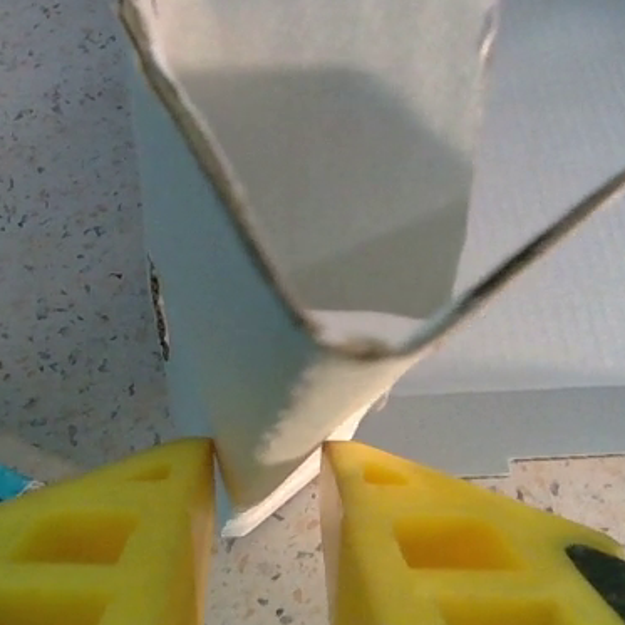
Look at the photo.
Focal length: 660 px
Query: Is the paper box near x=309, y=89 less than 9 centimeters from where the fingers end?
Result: yes
